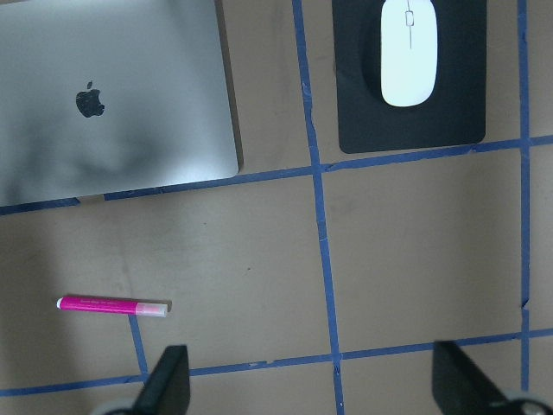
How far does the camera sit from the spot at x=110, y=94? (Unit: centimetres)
44.1cm.
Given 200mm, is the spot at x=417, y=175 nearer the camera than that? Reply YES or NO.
NO.
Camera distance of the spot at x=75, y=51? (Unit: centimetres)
43.2cm.
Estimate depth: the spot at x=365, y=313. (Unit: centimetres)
49.8cm.
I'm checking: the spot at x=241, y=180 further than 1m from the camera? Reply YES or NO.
NO.
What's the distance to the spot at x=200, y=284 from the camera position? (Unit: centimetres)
49.2cm.
